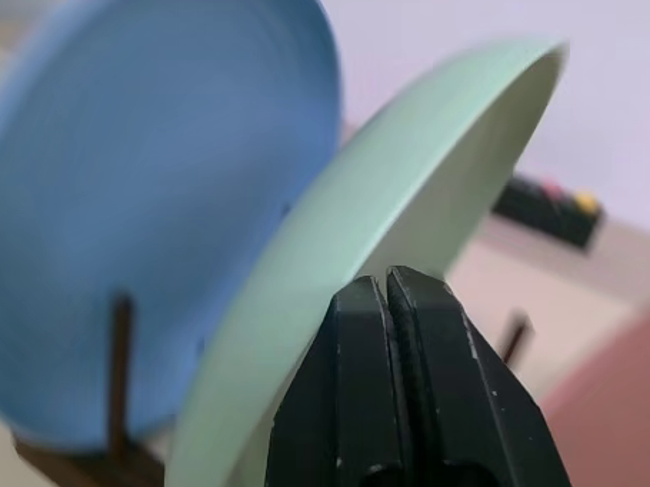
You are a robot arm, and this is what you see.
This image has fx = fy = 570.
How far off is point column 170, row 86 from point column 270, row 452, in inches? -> 6.2
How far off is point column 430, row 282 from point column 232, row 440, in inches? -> 1.7
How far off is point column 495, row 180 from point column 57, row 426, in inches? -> 7.3
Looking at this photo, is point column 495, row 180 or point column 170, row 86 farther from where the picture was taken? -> point column 495, row 180
